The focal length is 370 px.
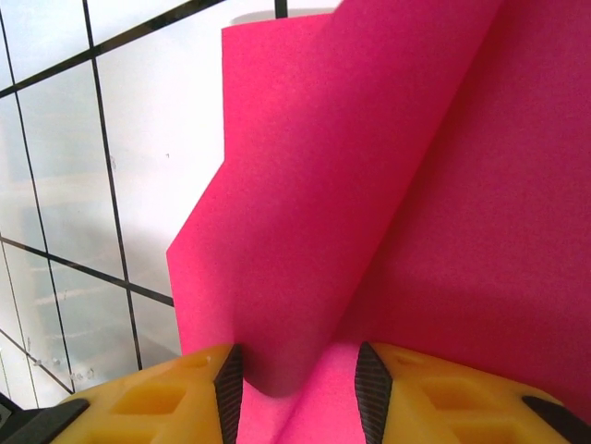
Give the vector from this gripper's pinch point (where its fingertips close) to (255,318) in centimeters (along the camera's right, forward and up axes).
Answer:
(-1.3, 1.1, 0.8)

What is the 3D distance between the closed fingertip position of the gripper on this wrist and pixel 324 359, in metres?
0.007

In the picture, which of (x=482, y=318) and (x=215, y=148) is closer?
(x=482, y=318)

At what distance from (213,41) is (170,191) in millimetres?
54

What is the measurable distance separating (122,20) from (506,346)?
0.15 meters

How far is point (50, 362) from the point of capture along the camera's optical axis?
270 millimetres

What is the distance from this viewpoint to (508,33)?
62 mm

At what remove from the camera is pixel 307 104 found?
8.4 cm

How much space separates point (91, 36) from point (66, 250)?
0.391 ft

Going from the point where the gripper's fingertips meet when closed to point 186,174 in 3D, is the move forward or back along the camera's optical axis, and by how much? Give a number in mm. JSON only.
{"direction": "forward", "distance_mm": 31}

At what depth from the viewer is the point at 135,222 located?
15.2 cm

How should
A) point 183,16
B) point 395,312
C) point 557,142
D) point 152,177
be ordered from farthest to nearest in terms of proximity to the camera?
point 152,177
point 183,16
point 395,312
point 557,142

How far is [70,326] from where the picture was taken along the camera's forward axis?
0.743 feet

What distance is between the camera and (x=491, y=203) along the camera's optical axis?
0.07m

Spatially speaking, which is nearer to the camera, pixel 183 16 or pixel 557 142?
pixel 557 142

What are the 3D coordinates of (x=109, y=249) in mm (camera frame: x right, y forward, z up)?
(-88, 172, -11)

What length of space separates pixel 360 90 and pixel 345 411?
3.16 inches

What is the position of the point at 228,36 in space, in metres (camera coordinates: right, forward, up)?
(-0.018, 0.098, 0.051)

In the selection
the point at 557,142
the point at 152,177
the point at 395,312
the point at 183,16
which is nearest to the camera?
the point at 557,142

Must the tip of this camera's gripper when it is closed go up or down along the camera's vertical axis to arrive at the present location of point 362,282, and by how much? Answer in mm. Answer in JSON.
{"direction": "up", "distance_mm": 21}

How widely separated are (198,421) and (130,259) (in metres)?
0.12

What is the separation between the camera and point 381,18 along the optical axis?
69mm

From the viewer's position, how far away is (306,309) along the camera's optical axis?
0.309 ft

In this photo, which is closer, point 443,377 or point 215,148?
point 443,377

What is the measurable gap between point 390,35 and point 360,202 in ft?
0.11

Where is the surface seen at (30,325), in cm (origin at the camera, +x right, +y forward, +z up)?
(-20.7, 28.3, -7.8)

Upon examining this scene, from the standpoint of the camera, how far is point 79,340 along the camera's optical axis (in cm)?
22.1
